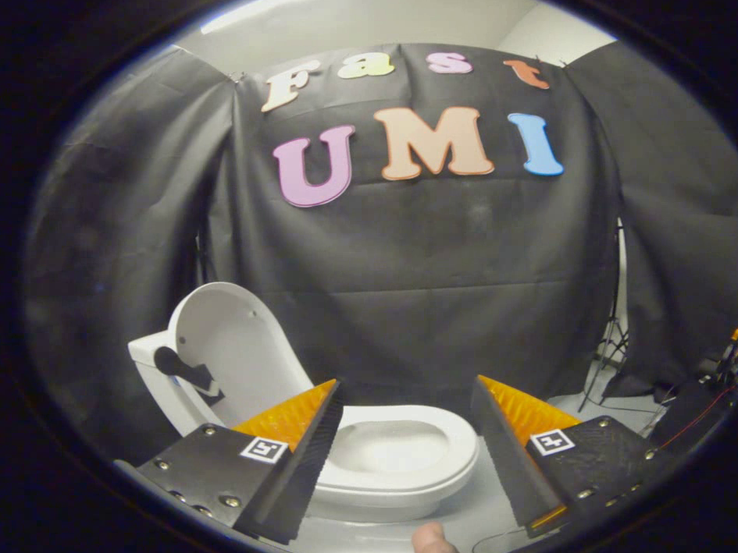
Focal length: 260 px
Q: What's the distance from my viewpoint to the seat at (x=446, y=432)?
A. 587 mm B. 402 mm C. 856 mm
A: B. 402 mm
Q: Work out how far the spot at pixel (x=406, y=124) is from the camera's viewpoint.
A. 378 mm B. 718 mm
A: B. 718 mm
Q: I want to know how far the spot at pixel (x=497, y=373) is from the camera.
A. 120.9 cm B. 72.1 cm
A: B. 72.1 cm
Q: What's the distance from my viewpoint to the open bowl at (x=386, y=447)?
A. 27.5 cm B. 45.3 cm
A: B. 45.3 cm
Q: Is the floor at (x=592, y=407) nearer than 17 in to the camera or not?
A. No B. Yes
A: A. No
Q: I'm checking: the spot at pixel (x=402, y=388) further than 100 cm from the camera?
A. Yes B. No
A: B. No
